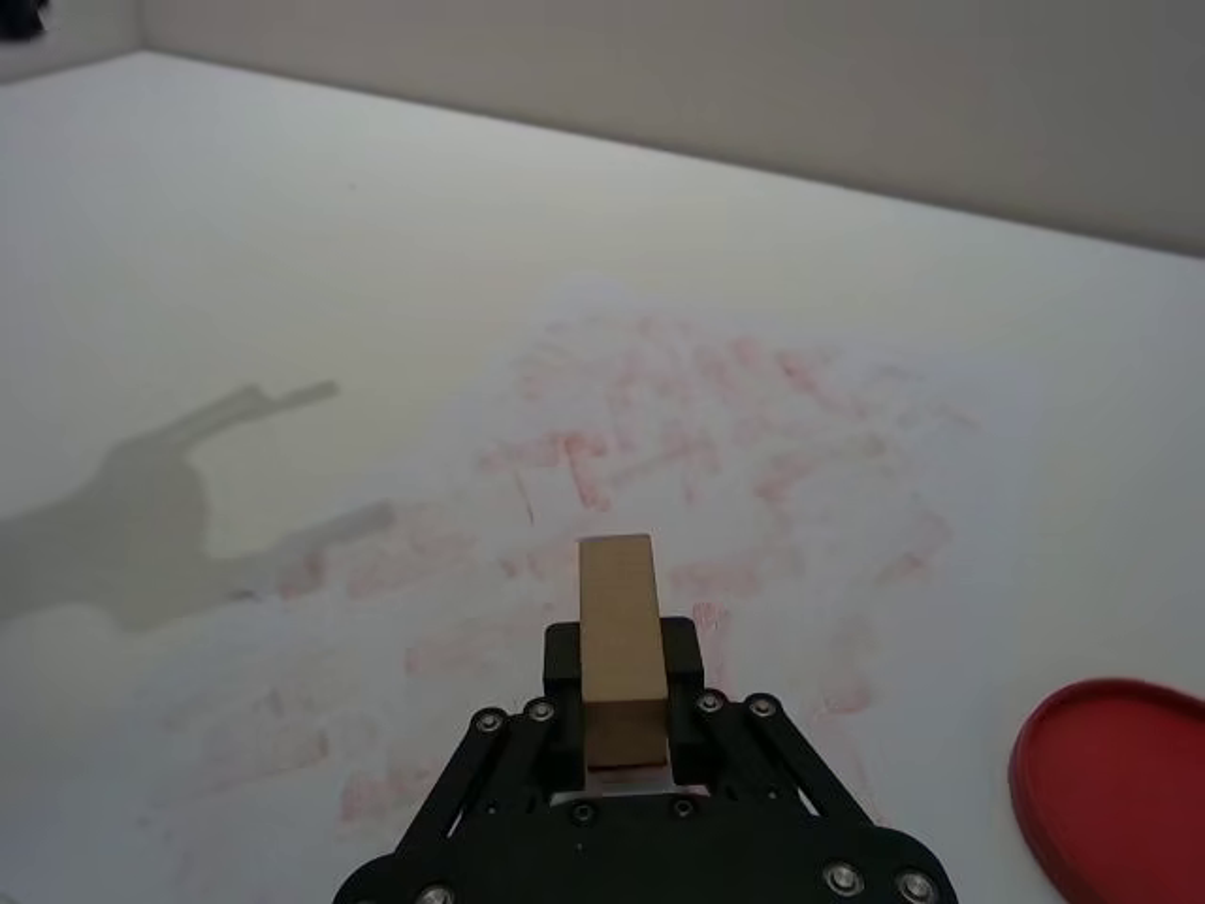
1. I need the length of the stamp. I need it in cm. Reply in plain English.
Approximately 5.3 cm.
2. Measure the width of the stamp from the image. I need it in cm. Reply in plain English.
Approximately 1.8 cm.
